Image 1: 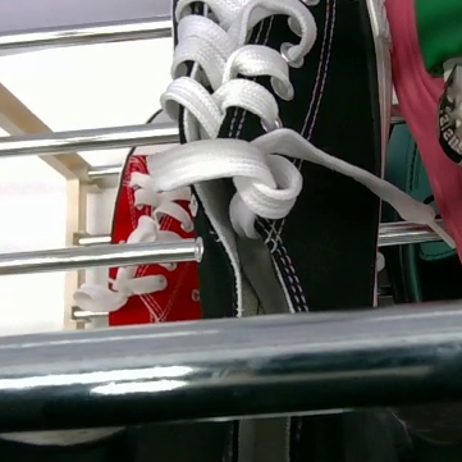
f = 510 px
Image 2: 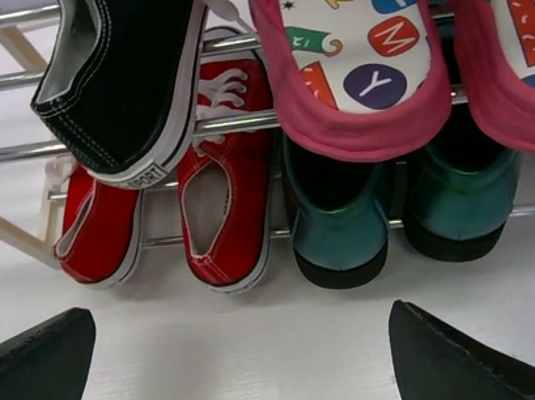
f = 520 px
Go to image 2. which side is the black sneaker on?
left
